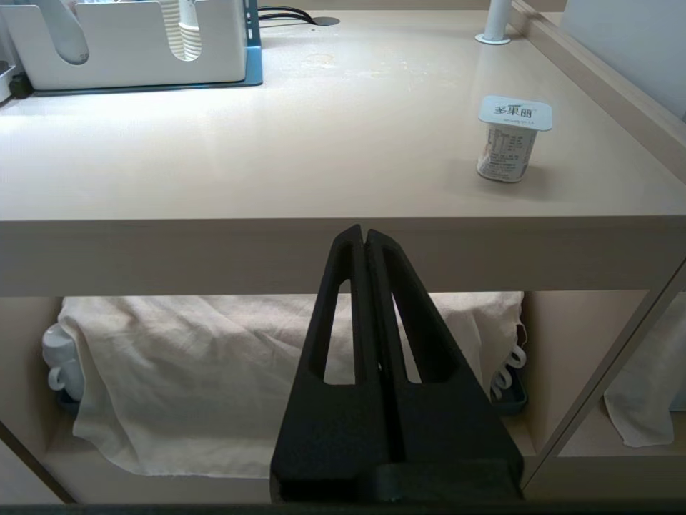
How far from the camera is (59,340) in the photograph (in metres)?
0.688

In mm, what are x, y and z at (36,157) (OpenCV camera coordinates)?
(-318, -103, 469)

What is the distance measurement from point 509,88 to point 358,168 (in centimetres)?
29.3

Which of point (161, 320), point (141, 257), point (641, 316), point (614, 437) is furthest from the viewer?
point (614, 437)

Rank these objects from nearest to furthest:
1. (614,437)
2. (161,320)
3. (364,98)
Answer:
(364,98)
(161,320)
(614,437)

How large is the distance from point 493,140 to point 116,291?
38.7 centimetres

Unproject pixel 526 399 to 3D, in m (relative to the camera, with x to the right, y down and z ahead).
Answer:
(0.304, 0.237, 0.786)

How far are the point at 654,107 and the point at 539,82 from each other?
0.161 m

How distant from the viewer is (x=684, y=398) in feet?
2.595

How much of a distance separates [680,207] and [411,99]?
0.314 m

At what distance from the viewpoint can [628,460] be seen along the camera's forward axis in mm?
781

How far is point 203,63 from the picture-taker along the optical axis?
0.597 meters

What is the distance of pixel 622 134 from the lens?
21.07 inches

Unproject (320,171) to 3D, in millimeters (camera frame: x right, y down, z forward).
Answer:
(-23, -85, 461)

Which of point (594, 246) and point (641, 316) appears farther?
point (641, 316)

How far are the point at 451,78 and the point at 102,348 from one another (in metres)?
0.649

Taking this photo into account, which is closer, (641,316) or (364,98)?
(641,316)

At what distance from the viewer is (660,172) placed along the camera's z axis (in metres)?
0.474

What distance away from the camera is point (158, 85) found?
611 millimetres

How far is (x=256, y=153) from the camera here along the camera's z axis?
48.6 cm

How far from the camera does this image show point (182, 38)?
58.1 centimetres

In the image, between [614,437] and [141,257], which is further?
[614,437]

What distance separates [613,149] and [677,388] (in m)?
0.492
